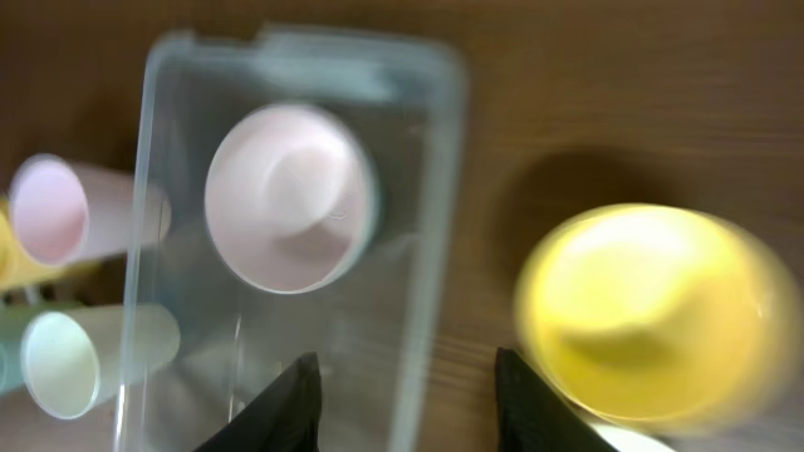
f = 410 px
The yellow cup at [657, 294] is the target; the vertical direction the container at [381, 79] needs to travel in the image is down.
The horizontal direction the yellow cup must move in the image to reach the container at [381, 79] is left.
